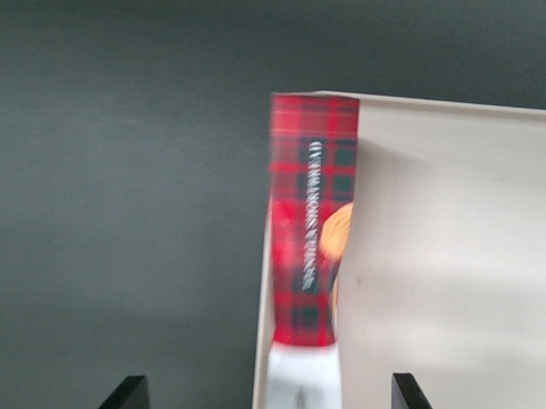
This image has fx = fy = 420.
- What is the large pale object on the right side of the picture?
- It is a cream-coloured tray or shallow box.
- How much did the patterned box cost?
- I can't tell from the photo.
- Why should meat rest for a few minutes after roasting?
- Resting helps the meat keep its juices when it is cut.
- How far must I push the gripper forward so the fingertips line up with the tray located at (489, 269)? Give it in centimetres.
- Approximately 13.8 cm.
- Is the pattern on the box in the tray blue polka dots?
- No, the box has a red and dark tartan pattern.
